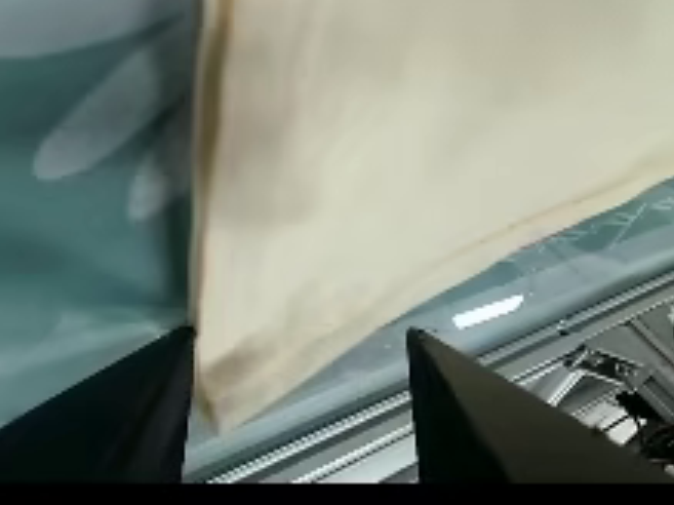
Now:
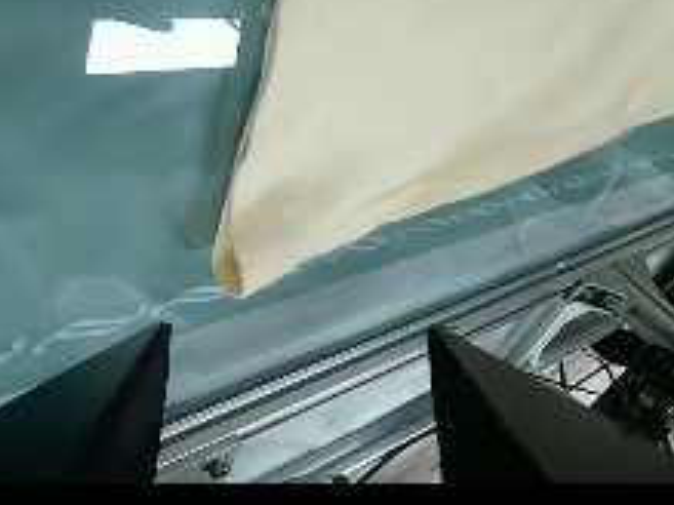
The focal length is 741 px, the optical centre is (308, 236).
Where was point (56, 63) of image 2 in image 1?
out of view
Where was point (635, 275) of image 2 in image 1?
[654, 337]
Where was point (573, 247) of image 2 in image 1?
[580, 302]
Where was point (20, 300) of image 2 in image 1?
out of view
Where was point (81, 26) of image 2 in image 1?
out of view
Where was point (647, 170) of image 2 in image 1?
[671, 214]
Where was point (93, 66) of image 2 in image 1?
out of view
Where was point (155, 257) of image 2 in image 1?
out of view
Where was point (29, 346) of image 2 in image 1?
out of view
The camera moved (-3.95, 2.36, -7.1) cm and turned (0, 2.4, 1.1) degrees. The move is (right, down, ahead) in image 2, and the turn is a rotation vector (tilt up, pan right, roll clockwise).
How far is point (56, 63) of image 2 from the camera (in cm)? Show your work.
Same point in image 1: out of view, so can't triangulate
Estimated depth: about 14.4 cm
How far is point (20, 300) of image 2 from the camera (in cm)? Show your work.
Same point in image 1: out of view, so can't triangulate
Estimated depth: about 18.5 cm
